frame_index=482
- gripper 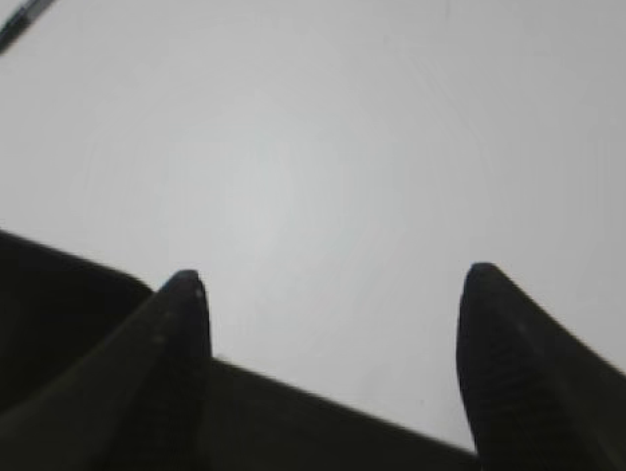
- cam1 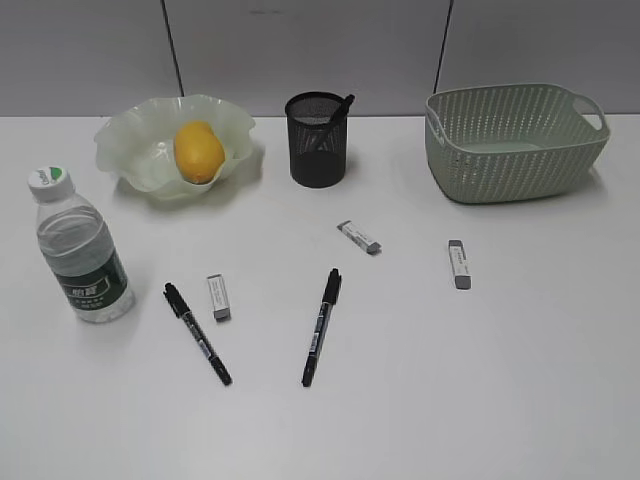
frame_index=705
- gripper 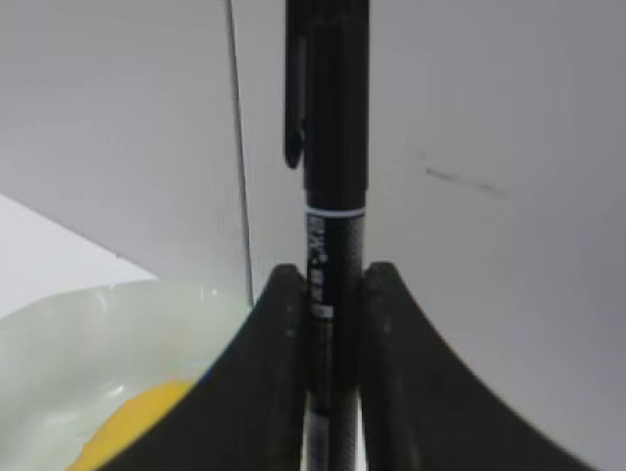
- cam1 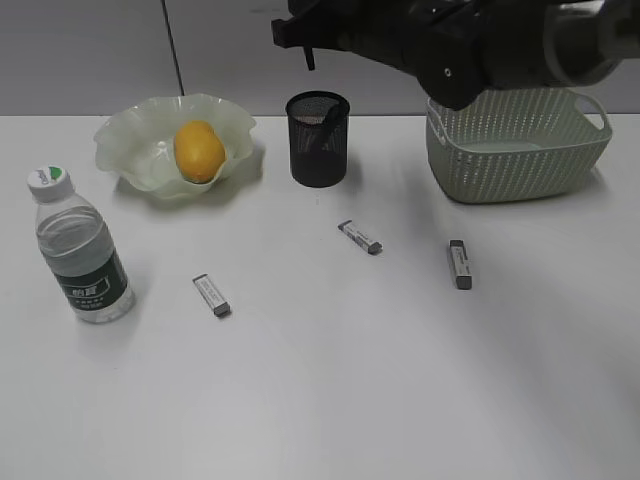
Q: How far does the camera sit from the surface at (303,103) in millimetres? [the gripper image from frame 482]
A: About 375 millimetres.
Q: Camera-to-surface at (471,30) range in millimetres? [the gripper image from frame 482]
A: About 383 millimetres.
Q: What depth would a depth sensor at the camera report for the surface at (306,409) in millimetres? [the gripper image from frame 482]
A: About 329 millimetres.
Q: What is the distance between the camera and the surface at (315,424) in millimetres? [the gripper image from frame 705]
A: About 116 millimetres.
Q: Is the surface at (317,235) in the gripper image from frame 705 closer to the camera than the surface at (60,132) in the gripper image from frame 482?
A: Yes.
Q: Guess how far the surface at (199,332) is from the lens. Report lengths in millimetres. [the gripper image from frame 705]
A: About 407 millimetres.
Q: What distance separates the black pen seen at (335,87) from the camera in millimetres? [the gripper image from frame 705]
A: About 96 millimetres.
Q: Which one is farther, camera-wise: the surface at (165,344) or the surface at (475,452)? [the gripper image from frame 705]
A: The surface at (165,344).
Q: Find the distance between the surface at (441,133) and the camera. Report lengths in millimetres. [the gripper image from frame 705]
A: About 295 millimetres.
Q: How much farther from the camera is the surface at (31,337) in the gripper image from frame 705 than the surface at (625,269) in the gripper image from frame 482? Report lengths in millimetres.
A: 63 millimetres.
